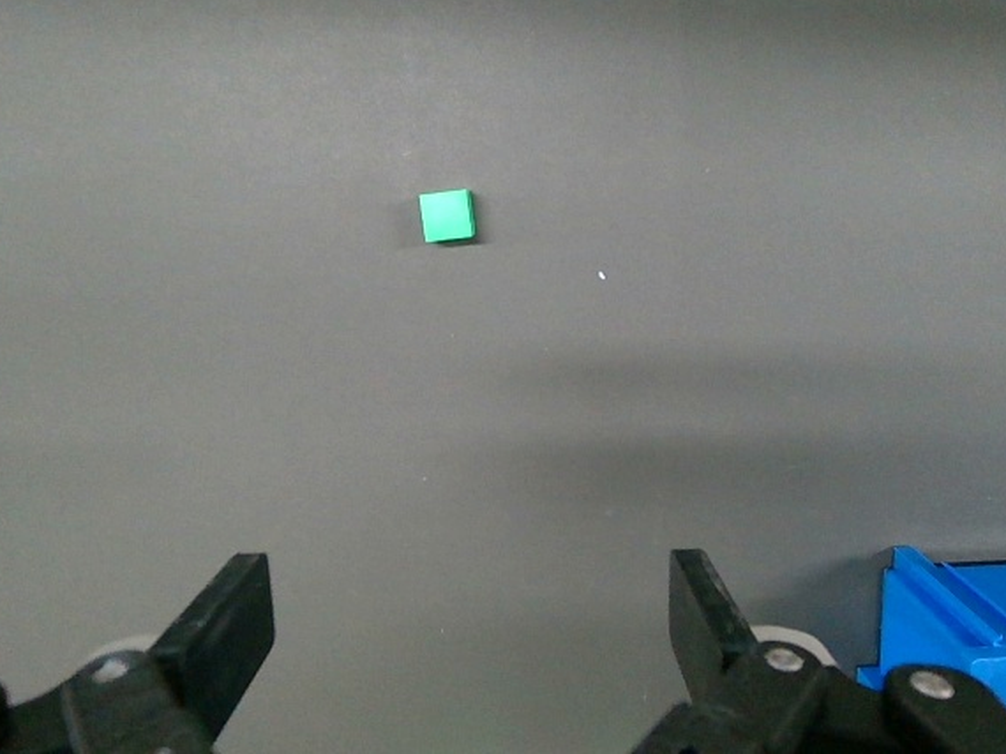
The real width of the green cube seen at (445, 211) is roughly 38 mm.
